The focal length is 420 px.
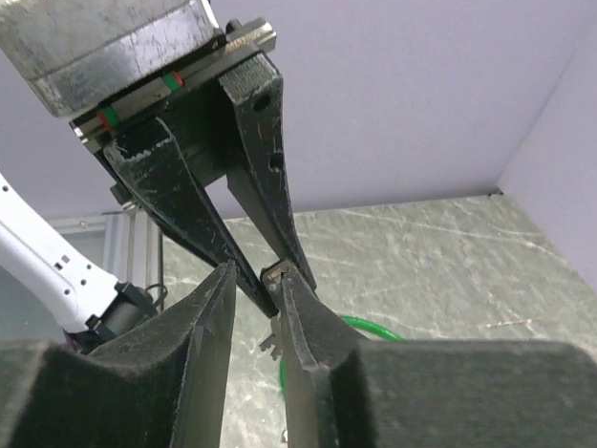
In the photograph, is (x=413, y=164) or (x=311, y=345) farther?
(x=413, y=164)

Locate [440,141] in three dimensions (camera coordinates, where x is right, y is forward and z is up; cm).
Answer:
(26.6, 79.5, 15.4)

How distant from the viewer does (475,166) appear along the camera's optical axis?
86.7 cm

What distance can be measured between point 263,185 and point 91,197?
0.629m

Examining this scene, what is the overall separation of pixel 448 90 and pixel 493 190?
313 mm

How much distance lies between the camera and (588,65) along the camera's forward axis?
0.706 m

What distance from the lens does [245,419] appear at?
1.685 ft

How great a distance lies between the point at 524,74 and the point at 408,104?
0.209 m

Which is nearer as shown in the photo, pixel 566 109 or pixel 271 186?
pixel 271 186

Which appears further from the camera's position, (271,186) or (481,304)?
(481,304)

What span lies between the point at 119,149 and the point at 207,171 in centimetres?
7.2

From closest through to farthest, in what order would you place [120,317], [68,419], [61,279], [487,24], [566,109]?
[68,419] < [61,279] < [120,317] < [487,24] < [566,109]

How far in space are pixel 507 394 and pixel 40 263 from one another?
442 millimetres

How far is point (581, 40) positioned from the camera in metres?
0.708

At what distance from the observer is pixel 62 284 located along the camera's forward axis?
39.7 cm

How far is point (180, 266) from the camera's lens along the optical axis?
0.669 meters

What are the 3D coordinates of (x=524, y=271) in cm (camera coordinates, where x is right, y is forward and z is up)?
(39.2, 74.4, -8.3)

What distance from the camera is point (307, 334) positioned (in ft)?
0.273

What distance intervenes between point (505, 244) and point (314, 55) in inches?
19.26

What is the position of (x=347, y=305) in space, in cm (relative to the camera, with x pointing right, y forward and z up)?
(7.4, 65.1, -12.6)

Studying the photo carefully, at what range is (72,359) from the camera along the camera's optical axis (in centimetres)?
3.5

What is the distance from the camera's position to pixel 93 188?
0.689m

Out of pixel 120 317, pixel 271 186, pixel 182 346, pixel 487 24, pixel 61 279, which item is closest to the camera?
pixel 182 346
